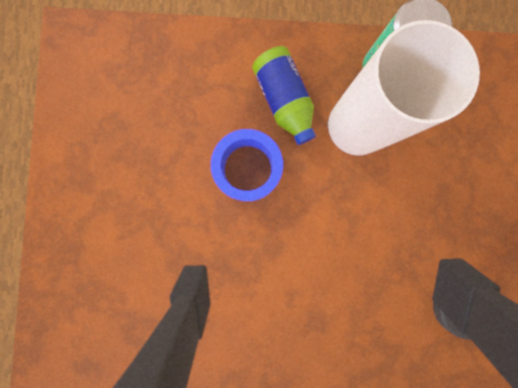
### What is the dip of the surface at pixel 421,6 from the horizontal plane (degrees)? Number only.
0

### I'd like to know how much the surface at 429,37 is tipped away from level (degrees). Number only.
90

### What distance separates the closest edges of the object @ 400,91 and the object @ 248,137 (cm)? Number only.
9

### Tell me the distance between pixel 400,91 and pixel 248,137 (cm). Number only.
22

